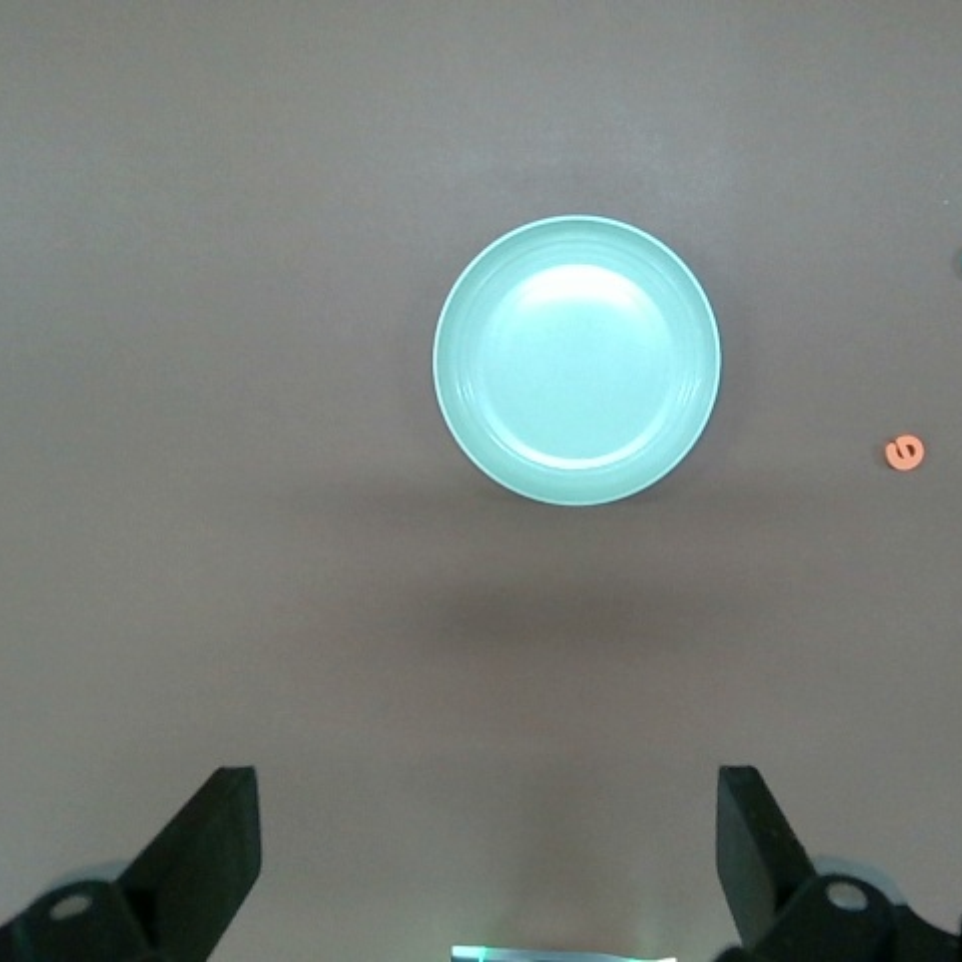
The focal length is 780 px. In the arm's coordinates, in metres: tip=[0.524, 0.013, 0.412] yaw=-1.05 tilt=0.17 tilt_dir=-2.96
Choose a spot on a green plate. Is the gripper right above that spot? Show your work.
Green plate: pixel (574, 361)
Where the gripper would land: (557, 434)
Gap right in the image ≈ 0.012 m
Gap up in the image ≈ 0.052 m
Image right, in the arm's axes = (cos(yaw), sin(yaw)) = (cos(-1.05), sin(-1.05)) = (0.498, -0.867)
Image up, in the arm's axes = (-sin(yaw), cos(yaw)) = (0.867, 0.498)
Move = gap right × image right + gap up × image up = 0.012 × (0.498, -0.867) + 0.052 × (0.867, 0.498) = (0.051, 0.015) m
Target = tip + move = (0.524, 0.013) + (0.051, 0.015) = (0.575, 0.028) m
Distance to move = √(0.051² + 0.015²) = 0.053 m
Lined up (within 0.02 m)? 0.053 ≥ 0.02, so no
